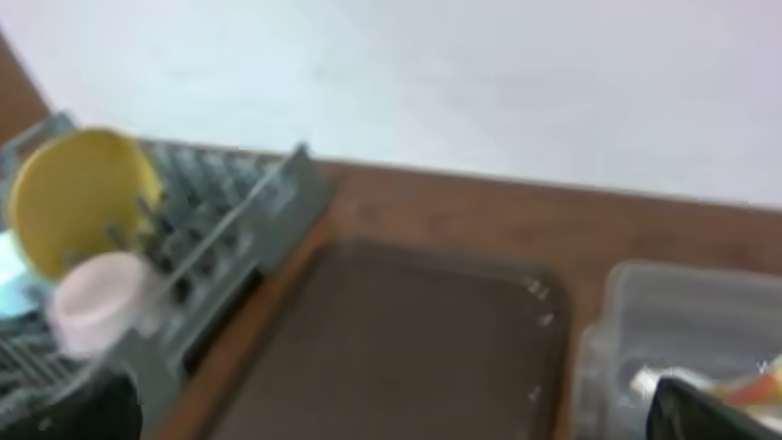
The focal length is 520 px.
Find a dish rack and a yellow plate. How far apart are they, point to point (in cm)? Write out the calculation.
Dish rack: pixel (244, 203), depth: about 56.9 cm
Yellow plate: pixel (85, 176), depth: about 57.7 cm
Difference in the image plane: about 18.5 cm
Depth difference = 57.7 - 56.9 = 0.8 cm
Straight-line distance = sqrt(difference in the image plane^2 + depth difference^2) = sqrt(18.5^2 + 0.8^2) = 18.5 cm
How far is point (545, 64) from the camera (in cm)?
56.6
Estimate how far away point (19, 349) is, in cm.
56.8
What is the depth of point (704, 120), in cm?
53.6
